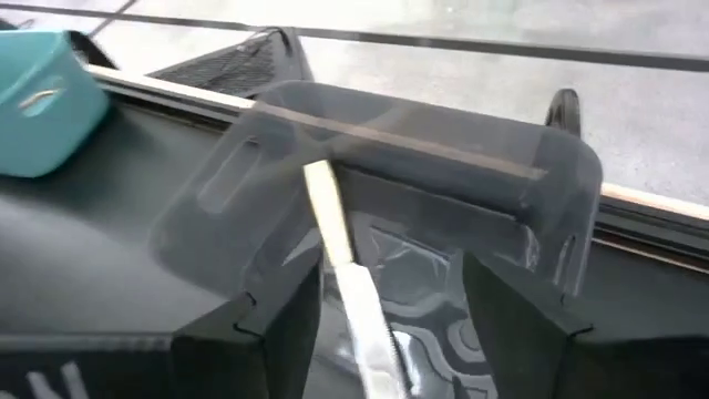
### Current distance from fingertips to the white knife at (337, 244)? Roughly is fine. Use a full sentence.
Measured at the fingertips, my distance to the white knife is 130 mm.

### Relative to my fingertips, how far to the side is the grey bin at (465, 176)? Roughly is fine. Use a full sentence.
Compared with the fingertips, the grey bin sits off to the side by 60 mm right.

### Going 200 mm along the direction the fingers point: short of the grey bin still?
nope

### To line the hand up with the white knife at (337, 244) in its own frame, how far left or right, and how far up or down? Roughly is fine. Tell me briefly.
Move 26 mm left and 53 mm down.

